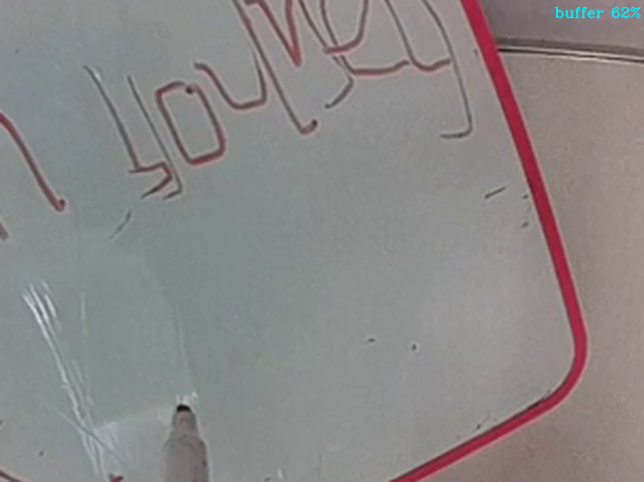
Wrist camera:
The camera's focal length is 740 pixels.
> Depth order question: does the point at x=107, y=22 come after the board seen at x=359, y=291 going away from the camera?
no
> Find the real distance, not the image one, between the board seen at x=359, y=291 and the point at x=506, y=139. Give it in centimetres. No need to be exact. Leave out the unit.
8
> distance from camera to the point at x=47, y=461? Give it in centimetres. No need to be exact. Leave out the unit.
26
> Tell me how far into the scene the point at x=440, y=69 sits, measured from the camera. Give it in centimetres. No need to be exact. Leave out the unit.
25
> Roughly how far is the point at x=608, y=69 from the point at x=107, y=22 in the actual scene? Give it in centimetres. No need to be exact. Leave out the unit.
35
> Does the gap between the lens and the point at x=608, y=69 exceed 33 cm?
yes
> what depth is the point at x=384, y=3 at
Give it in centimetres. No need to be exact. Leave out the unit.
23
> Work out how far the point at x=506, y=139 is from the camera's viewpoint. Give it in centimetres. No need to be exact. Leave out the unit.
26
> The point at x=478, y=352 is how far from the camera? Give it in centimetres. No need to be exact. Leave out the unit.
28
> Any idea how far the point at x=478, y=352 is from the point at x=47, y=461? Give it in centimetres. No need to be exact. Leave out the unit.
17
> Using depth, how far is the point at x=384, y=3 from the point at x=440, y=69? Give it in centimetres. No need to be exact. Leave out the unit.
3
